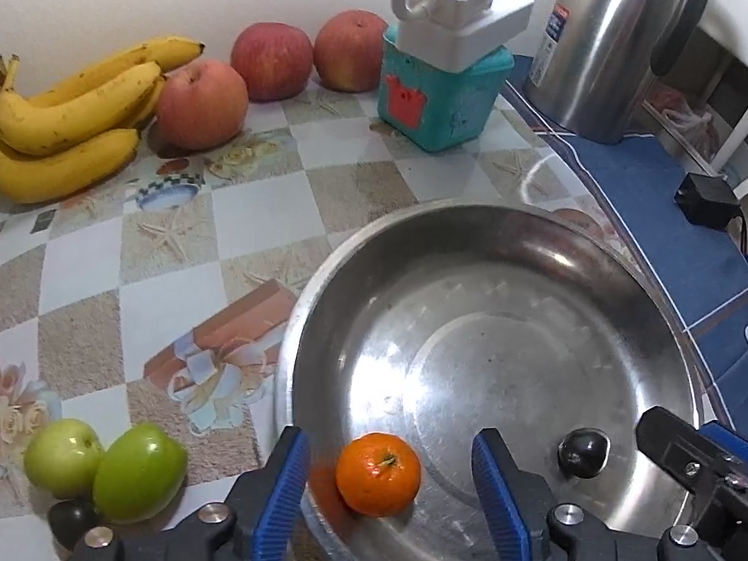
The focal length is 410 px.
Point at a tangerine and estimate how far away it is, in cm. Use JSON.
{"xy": [377, 470], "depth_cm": 15.8}
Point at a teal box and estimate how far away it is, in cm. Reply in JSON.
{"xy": [429, 104], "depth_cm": 25.6}
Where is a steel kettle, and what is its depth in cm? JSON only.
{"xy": [594, 92], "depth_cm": 31.1}
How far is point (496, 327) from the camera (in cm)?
23.0
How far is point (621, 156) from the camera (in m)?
0.35
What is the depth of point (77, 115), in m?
0.20
